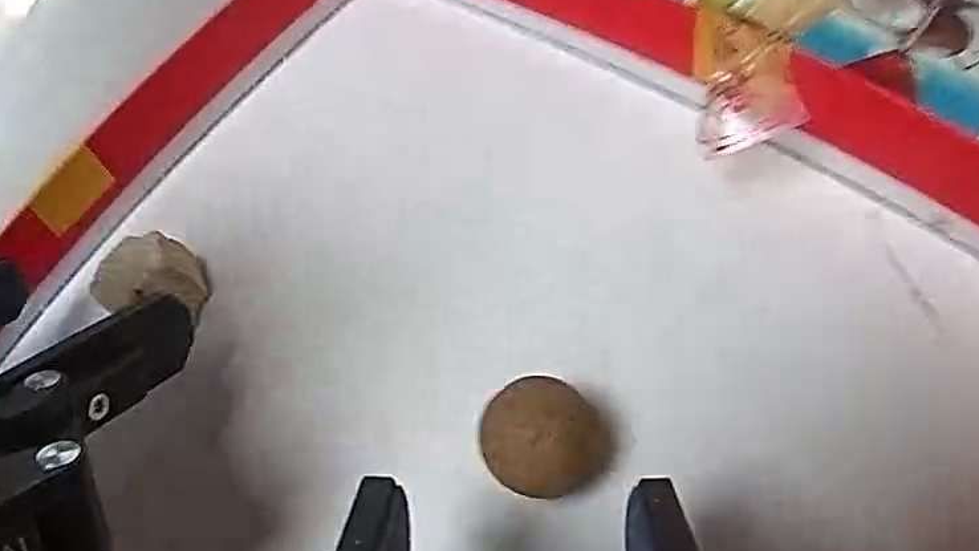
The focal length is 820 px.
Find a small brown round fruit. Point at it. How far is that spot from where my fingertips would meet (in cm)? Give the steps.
Where the fingertips would meet: at (522, 513), depth ~ 12.9 cm
Small brown round fruit: at (543, 436), depth ~ 14.3 cm
Forward = object depth - fingertip depth = 14.3 - 12.9 = 1.4 cm
Right of the fingertips ~ 0.4 cm
Down from the fingertips ~ -1.0 cm
Straight-line distance = sqrt(forward**2 + right**2 + down**2) = sqrt(1.4**2 + 0.4**2 + (-1.0)**2) = 1.8 cm
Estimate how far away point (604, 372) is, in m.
0.168
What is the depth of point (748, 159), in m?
0.187
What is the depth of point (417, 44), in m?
0.233
